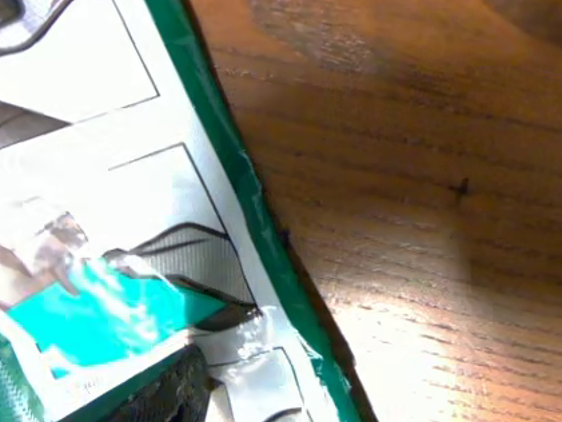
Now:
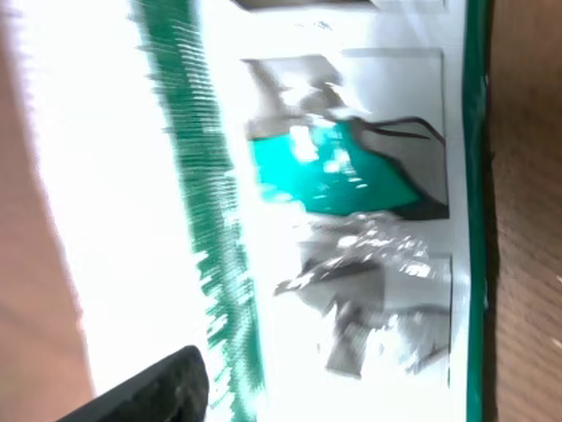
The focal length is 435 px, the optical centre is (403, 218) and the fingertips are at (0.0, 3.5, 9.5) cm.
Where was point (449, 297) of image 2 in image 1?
[299, 395]
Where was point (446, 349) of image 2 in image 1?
out of view
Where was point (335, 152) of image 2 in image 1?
[105, 291]
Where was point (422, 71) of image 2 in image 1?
[165, 170]
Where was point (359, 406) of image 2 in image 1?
out of view
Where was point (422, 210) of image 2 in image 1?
[232, 314]
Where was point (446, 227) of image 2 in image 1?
[264, 323]
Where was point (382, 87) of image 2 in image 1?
[128, 204]
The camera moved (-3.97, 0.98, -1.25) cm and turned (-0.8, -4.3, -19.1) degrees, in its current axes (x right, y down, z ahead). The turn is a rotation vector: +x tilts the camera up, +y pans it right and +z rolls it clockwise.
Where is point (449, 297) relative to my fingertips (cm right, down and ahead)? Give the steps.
Match in image 1: (299, 395)
Lens distortion: small
With the camera's turn undone = (299, 395) rotated by (0.8, 4.3, 19.1) degrees = (283, 347)
Parallax in x = 283 - 449 = -166 px
Pixels from centre = 283 - 403 = -120 px
Depth = (focal length × move right - pixels from centre × move ahead) / parallax = (435 × (-3.97) - (-120) × (-1.25)) / (-166) = (-1726.95 - 150) / (-166) = -1876.95 / (-166) = 11.3 cm
Right of the camera = (x - centre x) × depth / focal length = (449 - 403) × 11.3 / 435 = 1.2 cm
Down from the camera = (y - centre y) × depth / focal length = (297 - 218) × 11.3 / 435 = 2.1 cm
From the fingertips = (right, down, depth) - fingertips = (1.2, 2.1, 11.3) - (0.0, 3.5, 9.5) = (1.2, -1.4, 1.8) cm
Between the fingers? no
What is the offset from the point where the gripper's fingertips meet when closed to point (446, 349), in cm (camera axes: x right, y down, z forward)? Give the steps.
Match in image 1: out of view, so can't triangulate
Depth by eye ≈ 11.7 cm
Right of the camera = (x - centre x) × depth / focal length = (446 - 403) × 11.7 / 435 = 1.2 cm
Down from the camera = (y - centre y) × depth / focal length = (349 - 218) × 11.7 / 435 = 3.5 cm
From the fingertips = (right, down, depth) - fingertips = (1.2, 3.5, 11.7) - (0.0, 3.5, 9.5) = (1.2, 0.0, 2.2) cm
Between the fingers? no
